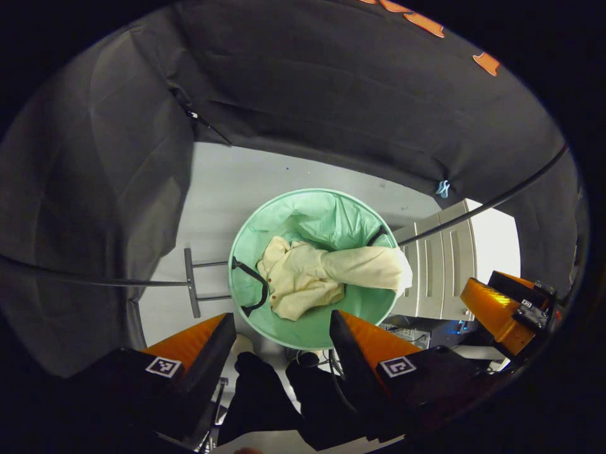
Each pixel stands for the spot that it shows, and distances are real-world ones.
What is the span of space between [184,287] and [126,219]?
14.31 inches

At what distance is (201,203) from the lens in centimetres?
78.3

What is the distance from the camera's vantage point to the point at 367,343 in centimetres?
9.6

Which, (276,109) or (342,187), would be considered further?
(342,187)

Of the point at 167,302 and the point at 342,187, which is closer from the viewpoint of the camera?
the point at 167,302

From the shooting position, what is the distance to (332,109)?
2.103 ft

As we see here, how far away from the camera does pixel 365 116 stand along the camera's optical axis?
2.138 ft

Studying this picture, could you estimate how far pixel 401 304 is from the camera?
635 millimetres

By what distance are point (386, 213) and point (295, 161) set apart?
54.4cm

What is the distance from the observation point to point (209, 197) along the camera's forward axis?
80.0cm

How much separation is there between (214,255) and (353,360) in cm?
73.5

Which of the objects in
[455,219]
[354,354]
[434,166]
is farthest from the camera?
[434,166]

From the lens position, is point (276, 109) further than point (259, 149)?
No

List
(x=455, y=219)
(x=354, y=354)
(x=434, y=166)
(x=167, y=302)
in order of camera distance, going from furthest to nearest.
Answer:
(x=434, y=166), (x=167, y=302), (x=455, y=219), (x=354, y=354)

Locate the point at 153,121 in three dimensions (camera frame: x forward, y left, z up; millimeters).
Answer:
(486, 533, 450)

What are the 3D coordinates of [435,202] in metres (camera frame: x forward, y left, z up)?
(1.092, -0.864, 0.177)

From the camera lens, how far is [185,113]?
64.9 cm

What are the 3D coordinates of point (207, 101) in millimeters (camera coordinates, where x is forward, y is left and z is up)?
(608, 371, 591)

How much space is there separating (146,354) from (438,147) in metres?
1.074

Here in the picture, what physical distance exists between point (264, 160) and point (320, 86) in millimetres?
502

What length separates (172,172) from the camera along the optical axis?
69.8cm

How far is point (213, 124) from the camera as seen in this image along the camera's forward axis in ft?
2.428

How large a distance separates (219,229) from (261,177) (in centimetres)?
33.1
